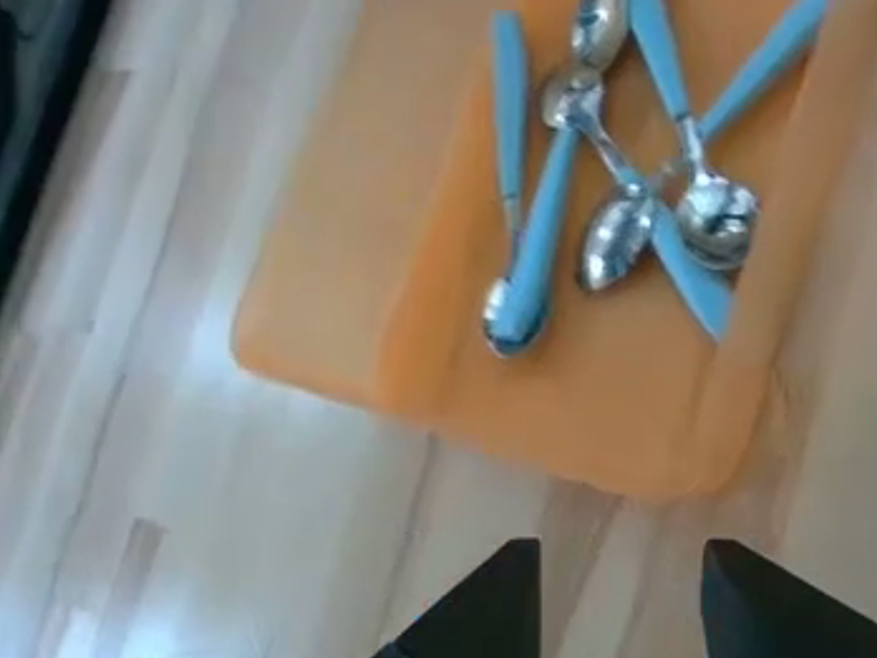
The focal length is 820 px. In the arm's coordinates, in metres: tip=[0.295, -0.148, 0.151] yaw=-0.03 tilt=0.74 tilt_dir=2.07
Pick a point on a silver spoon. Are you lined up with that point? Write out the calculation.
Silver spoon: at (601, 23)
Going straight down, the gripper lands at: (802, 620)
Error right in the image ≈ -0.056 m
Error up in the image ≈ 0.230 m
Image right, in the arm's axes = (cos(yaw), sin(yaw)) = (cos(-0.03), sin(-0.03)) = (1.000, -0.030)
Image up, in the arm's axes = (-sin(yaw), cos(yaw)) = (0.030, 1.000)
Move = error right × image right + error up × image up = -0.056 × (1.000, -0.030) + 0.230 × (0.030, 1.000) = (-0.049, 0.232) m
Target = tip + move = (0.295, -0.148) + (-0.049, 0.232) = (0.246, 0.084) m
Distance to move = √((-0.049)² + 0.232²) = 0.237 m
Lined up (within 0.02 m)? 0.237 ≥ 0.02, so no
